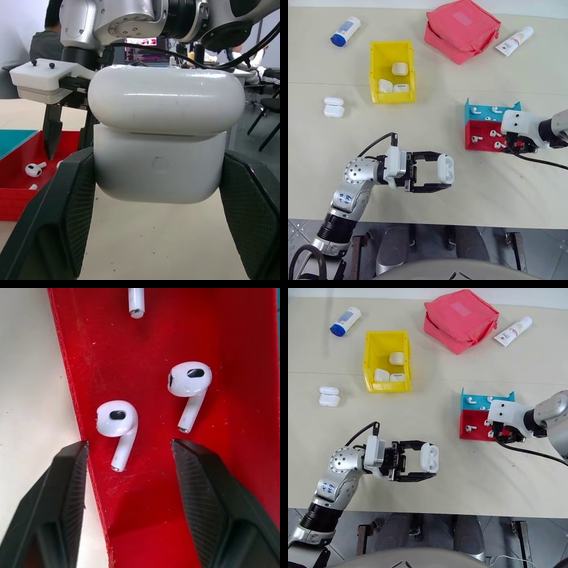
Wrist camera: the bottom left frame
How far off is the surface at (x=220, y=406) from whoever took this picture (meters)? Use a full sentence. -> Relative to the camera, the surface at (x=220, y=406) sits at a depth of 0.129 m.
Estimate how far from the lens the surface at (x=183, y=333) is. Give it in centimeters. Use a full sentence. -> The depth of the surface at (x=183, y=333) is 12.0 cm.
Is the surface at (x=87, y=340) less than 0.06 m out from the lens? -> No
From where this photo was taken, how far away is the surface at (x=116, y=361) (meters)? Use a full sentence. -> Along the camera's viewing axis, the surface at (x=116, y=361) is 0.116 m out.
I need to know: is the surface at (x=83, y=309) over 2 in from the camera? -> Yes
